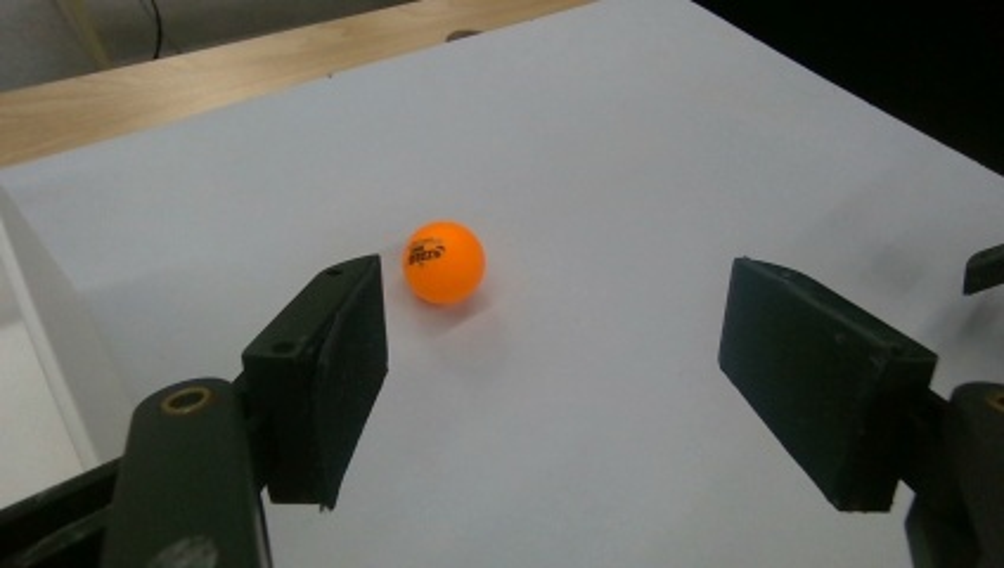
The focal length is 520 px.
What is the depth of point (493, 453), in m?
0.220
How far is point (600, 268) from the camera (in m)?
0.292
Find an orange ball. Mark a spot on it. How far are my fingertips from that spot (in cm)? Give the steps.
Where the fingertips would meet: pixel (547, 293), depth: about 11.2 cm
Orange ball: pixel (443, 254), depth: about 23.4 cm
Forward = object depth - fingertip depth = 23.4 - 11.2 = 12.2 cm
Right of the fingertips: about -3.6 cm
Down from the fingertips: about -1.6 cm
Straight-line distance = sqrt(forward^2 + right^2 + down^2) = sqrt(12.2^2 + (-3.6)^2 + (-1.6)^2) = 12.8 cm
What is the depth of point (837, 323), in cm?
7.5
